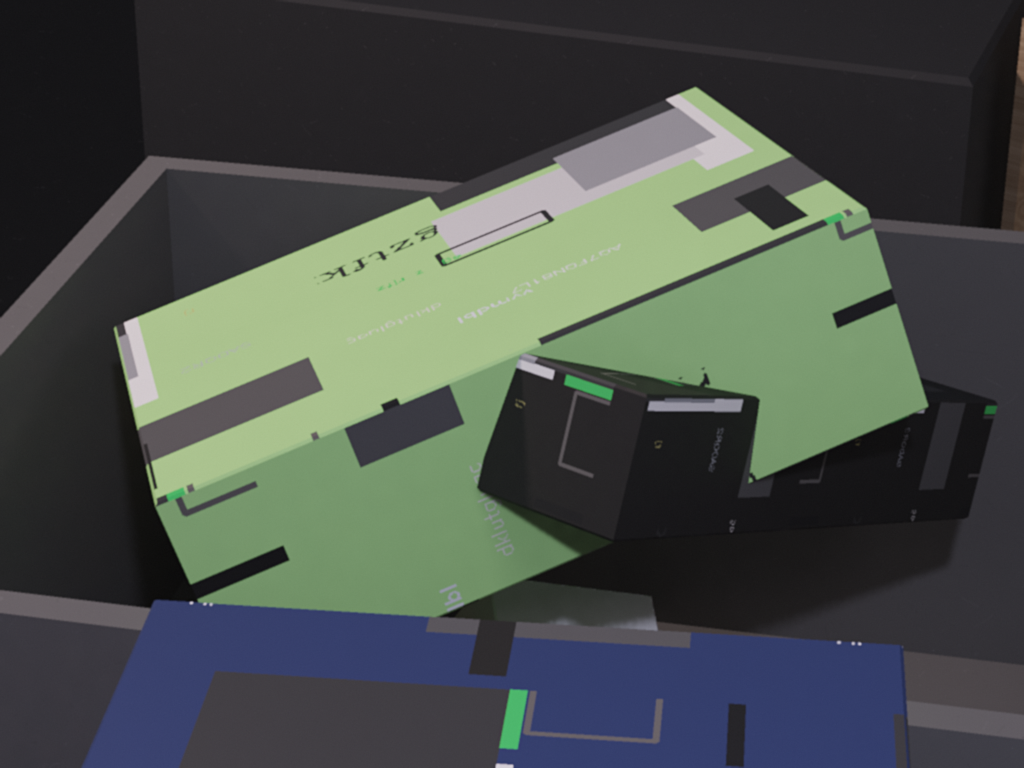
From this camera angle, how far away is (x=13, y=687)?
639 mm

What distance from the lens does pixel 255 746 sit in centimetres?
48.5

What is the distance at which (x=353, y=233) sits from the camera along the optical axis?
0.79 metres

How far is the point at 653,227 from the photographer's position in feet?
2.29

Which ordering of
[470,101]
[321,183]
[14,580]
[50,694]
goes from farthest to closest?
1. [470,101]
2. [321,183]
3. [14,580]
4. [50,694]

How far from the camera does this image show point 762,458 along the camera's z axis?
0.67 meters

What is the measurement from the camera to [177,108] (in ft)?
5.58

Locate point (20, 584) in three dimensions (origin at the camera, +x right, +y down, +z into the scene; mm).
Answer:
(-157, 64, 793)

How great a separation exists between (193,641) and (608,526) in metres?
0.14

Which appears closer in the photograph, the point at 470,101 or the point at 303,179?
the point at 303,179

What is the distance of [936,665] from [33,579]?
33.0 centimetres

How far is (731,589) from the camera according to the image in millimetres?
921

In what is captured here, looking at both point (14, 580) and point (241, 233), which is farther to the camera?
point (241, 233)

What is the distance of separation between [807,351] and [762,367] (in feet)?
0.04

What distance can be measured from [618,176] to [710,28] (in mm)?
855

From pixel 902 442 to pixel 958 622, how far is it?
0.620 feet

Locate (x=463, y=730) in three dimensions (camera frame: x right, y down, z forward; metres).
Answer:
(-0.010, 0.068, 0.490)

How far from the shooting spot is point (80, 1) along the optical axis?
402.5cm

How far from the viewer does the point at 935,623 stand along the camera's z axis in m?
0.91

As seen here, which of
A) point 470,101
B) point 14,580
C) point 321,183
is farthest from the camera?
point 470,101

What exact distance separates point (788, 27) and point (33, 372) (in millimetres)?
891

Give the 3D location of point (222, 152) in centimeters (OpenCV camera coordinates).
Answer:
(-19.9, -15.9, 170.5)

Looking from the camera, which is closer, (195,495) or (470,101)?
(195,495)
